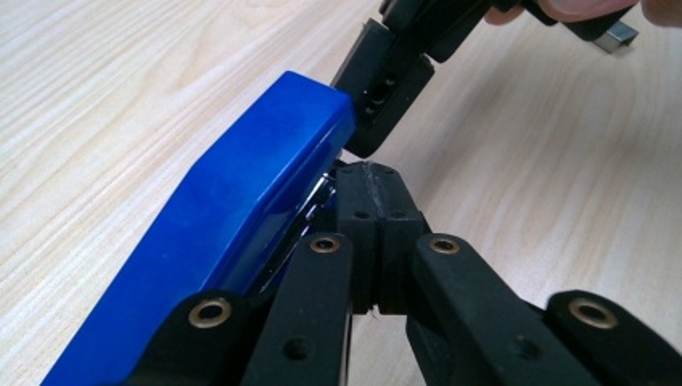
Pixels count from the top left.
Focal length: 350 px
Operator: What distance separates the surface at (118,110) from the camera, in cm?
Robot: Approx. 17.4 centimeters
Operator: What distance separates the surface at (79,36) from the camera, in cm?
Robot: Approx. 20.8 centimeters
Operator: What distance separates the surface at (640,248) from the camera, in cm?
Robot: Approx. 12.5 centimeters
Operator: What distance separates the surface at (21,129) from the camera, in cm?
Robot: Approx. 17.1 centimeters
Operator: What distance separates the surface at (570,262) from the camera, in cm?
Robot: Approx. 12.3 centimeters
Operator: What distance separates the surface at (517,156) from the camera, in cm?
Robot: Approx. 14.7 centimeters
